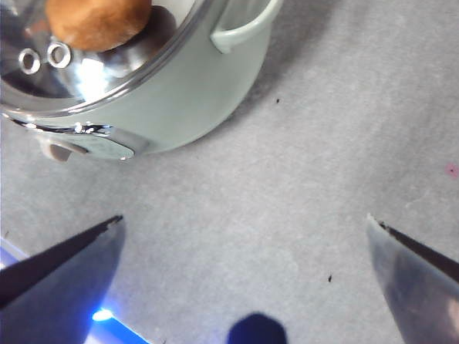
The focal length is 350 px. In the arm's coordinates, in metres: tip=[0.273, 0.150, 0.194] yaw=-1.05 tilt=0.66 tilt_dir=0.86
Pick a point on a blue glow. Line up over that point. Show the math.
Blue glow: pixel (101, 315)
Going straight down, the gripper lands at: (302, 237)
Error right in the picture: about -0.002 m
Error up in the picture: about -0.018 m
Picture right, in the arm's axes = (cos(yaw), sin(yaw)) = (cos(-1.05), sin(-1.05)) = (0.498, -0.867)
Picture up, in the arm's axes = (-sin(yaw), cos(yaw)) = (0.867, 0.498)
Move = error right * picture right + error up * picture up = -0.002 * (0.498, -0.867) + (-0.018) * (0.867, 0.498) = (-0.017, -0.007) m
Goal = tip + move = (0.273, 0.150) + (-0.017, -0.007) = (0.256, 0.143) m
Length of the move = sqrt((-0.017)^2 + (-0.007)^2) = 0.018 m
Lined up before the move (within 0.02 m)? 0.018 < 0.02, so yes
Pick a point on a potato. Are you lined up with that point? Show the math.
Potato: pixel (97, 8)
Going straight down, the gripper lands at: (302, 237)
Error right in the picture: about -0.146 m
Error up in the picture: about 0.174 m
Picture right, in the arm's axes = (cos(yaw), sin(yaw)) = (cos(-1.05), sin(-1.05)) = (0.498, -0.867)
Picture up, in the arm's axes = (-sin(yaw), cos(yaw)) = (0.867, 0.498)
Move = error right * picture right + error up * picture up = -0.146 * (0.498, -0.867) + 0.174 * (0.867, 0.498) = (0.078, 0.213) m
Goal = tip + move = (0.273, 0.150) + (0.078, 0.213) = (0.351, 0.363) m
Length of the move = sqrt(0.078^2 + 0.213^2) = 0.227 m
Lined up (within 0.02 m)? 0.227 >= 0.02, so no
